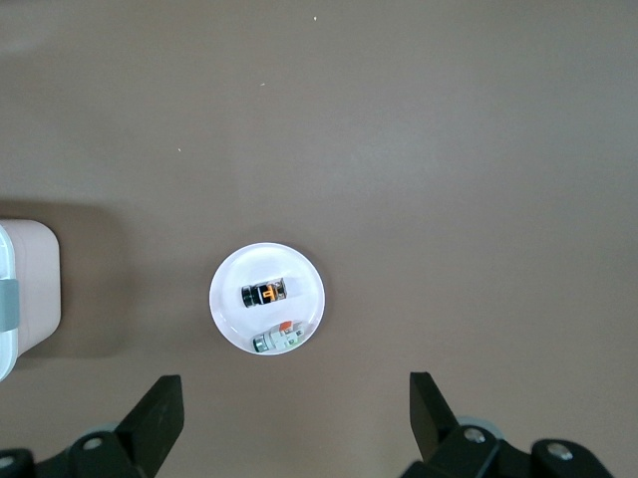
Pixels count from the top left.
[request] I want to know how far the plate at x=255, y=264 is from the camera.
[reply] 62.4 cm
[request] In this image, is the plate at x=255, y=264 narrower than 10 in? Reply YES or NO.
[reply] YES
